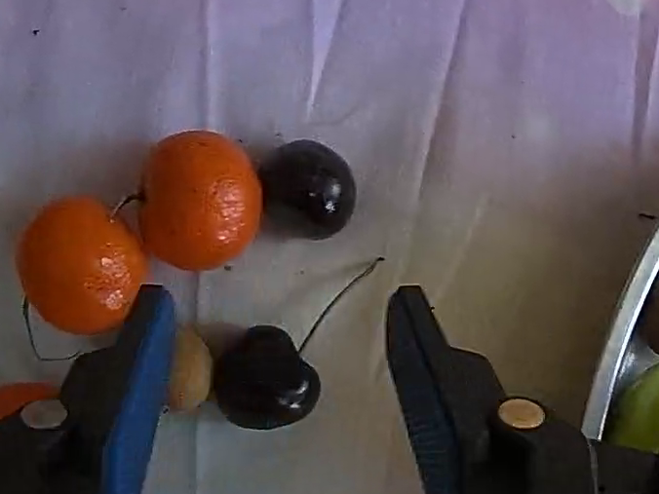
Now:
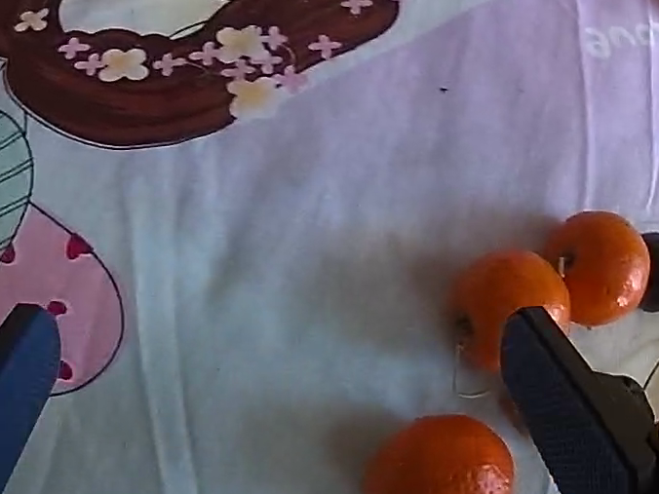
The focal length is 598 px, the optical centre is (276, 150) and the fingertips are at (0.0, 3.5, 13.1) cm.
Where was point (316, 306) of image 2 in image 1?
out of view
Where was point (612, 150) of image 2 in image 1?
[248, 47]
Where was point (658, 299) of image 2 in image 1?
[315, 223]
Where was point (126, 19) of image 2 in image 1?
out of view
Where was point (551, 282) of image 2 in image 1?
[97, 227]
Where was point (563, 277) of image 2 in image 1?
[123, 219]
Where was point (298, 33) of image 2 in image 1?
out of view
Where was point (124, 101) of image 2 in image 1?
out of view
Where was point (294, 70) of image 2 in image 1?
out of view
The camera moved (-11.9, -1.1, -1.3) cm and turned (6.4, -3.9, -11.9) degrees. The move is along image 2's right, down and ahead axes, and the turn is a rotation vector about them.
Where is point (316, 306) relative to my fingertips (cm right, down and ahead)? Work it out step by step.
In image 1: out of view, so can't triangulate
Estimated depth ≈ 17.6 cm
Right of the camera = (x - centre x) × depth / focal length = (316 - 276) × 17.6 / 598 = 1.2 cm
Down from the camera = (y - centre y) × depth / focal length = (306 - 150) × 17.6 / 598 = 4.6 cm
From the fingertips = (right, down, depth) - fingertips = (1.2, 4.6, 17.6) - (0.0, 3.5, 13.1) = (1.2, 1.1, 4.5) cm
If I closed now, would that point be between the fingertips? no
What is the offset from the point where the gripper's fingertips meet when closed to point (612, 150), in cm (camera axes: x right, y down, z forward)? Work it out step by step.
In image 1: (248, 47)
Lens distortion: too large to triangulate
Estimated depth ≈ 20.1 cm
Right of the camera ≈ 12.7 cm
Down from the camera ≈ 0.0 cm
From the fingertips = (right, down, depth) - fingertips = (12.7, 0.0, 20.1) - (0.0, 3.5, 13.1) = (12.7, -3.5, 7.0) cm
If I closed now, would that point be between the fingertips? no
